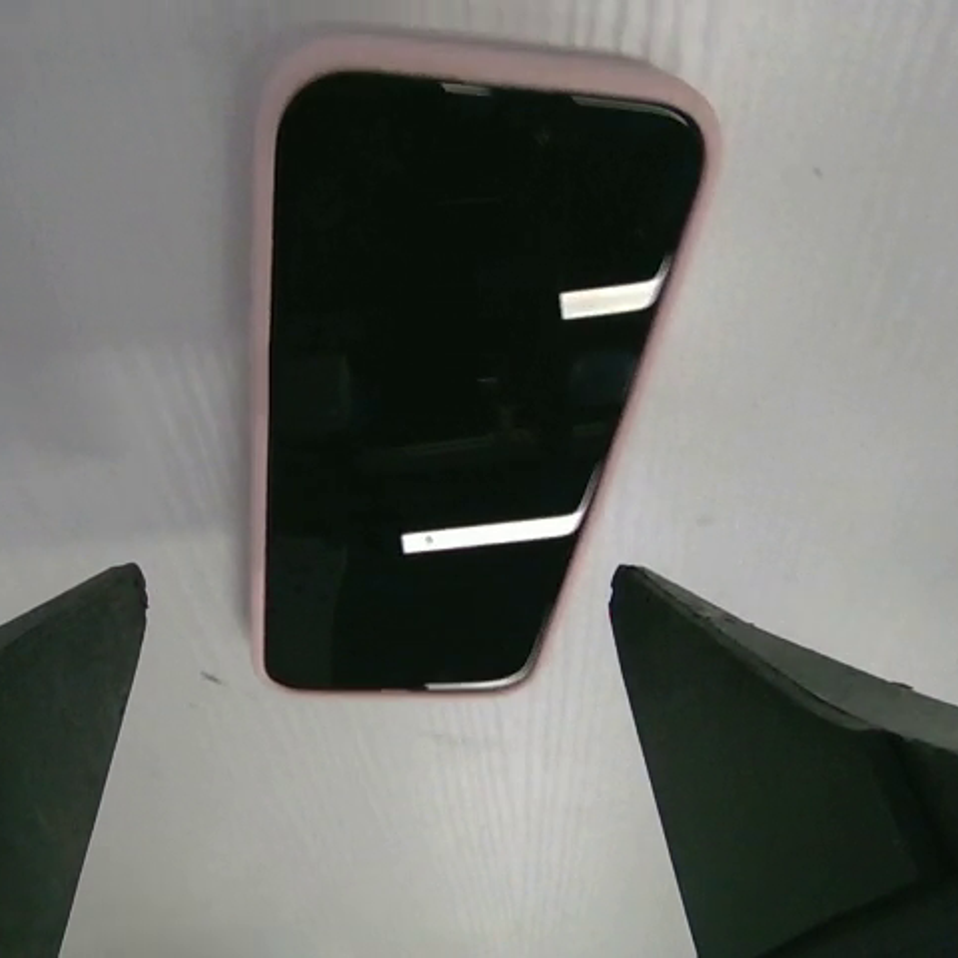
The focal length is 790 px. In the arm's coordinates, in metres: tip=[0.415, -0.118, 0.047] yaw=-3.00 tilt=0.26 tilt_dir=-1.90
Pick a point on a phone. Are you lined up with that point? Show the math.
Phone: at (476, 218)
Going straight down, the gripper lands at: (365, 504)
Offset right in the picture ≈ 0.019 m
Offset up in the picture ≈ 0.061 m
Picture right, in the arm's axes = (cos(yaw), sin(yaw)) = (cos(-3.00), sin(-3.00)) = (-0.990, -0.141)
Picture up, in the arm's axes = (-sin(yaw), cos(yaw)) = (0.141, -0.990)
Move = offset right · picture right + offset up · picture up = 0.019 · (-0.990, -0.141) + 0.061 · (0.141, -0.990) = (-0.010, -0.063) m
Goal = tip + move = (0.415, -0.118) + (-0.010, -0.063) = (0.405, -0.181) m
Length of the move = √((-0.010)² + (-0.063)²) = 0.064 m
Lined up (within 0.02 m)? 0.064 ≥ 0.02, so no
